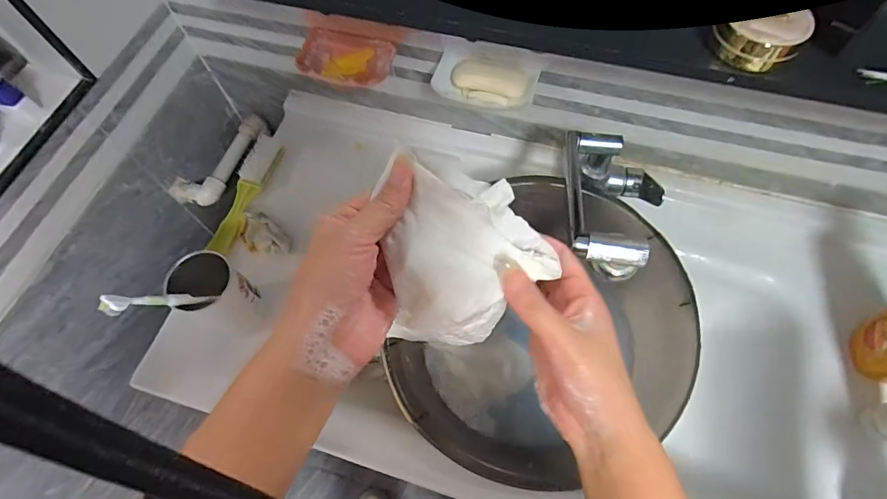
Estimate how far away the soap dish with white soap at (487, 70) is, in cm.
55.7
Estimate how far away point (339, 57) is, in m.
0.587
